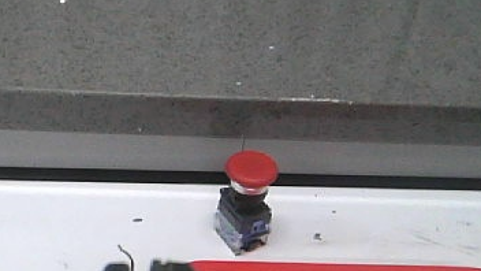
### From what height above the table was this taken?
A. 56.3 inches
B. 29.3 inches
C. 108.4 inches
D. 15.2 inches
D

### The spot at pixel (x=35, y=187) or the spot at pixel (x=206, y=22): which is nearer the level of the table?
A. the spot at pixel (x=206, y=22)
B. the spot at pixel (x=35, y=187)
B

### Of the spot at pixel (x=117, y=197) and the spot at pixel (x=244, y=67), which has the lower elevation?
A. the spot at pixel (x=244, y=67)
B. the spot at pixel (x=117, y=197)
B

